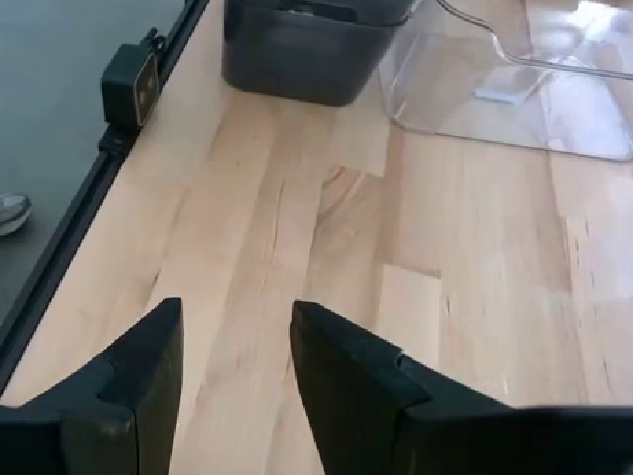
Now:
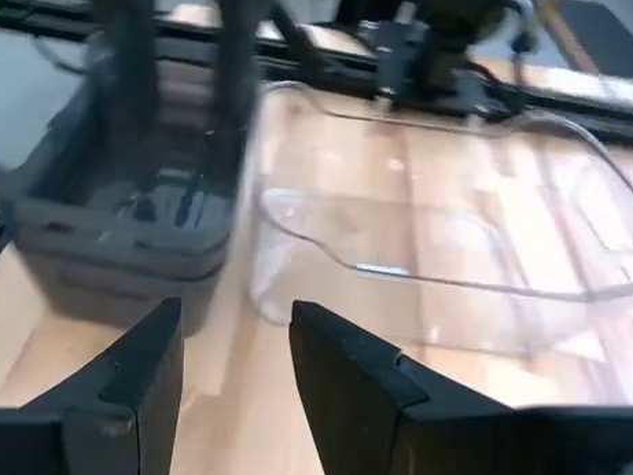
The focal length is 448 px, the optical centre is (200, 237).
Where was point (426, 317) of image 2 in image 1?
[548, 136]
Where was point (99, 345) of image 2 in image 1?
[279, 136]
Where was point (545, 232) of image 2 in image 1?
out of view
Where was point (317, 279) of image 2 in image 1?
[453, 102]
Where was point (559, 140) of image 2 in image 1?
out of view
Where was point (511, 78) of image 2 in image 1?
out of view
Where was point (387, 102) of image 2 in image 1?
out of view
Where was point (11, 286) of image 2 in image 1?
[193, 89]
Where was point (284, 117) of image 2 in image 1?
out of view
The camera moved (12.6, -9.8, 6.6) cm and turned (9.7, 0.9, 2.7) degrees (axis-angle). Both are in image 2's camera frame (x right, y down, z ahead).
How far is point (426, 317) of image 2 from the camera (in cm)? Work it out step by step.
In image 1: (548, 136)
Lens distortion: small
Corrected for the turn = (548, 136) rotated by (-9.7, -0.9, -2.7) degrees = (525, 199)
Parallax in y = 199 - 317 = -118 px
Pixels from centre = 199 - 237 = -38 px
Depth = (focal length × move down - pixels from centre × move ahead) / parallax = (448 × (-9.8) - (-38) × 6.6) / (-118) = (-4390.4 - (-250.8)) / (-118) = -4139.6 / (-118) = 35.1 cm
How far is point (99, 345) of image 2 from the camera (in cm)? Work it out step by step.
In image 1: (279, 136)
Lens distortion: small
Corrected for the turn = (279, 136) rotated by (-9.7, -0.9, -2.7) degrees = (267, 210)
Parallax in x = 267 - 99 = 168 px
Pixels from centre = 267 - 200 = 67 px
Depth = (focal length × move right - pixels from centre × move ahead) / parallax = (448 × 12.6 - 67 × 6.6) / 168 = (5644.8 - 442.2) / 168 = 5202.6 / 168 = 31.0 cm
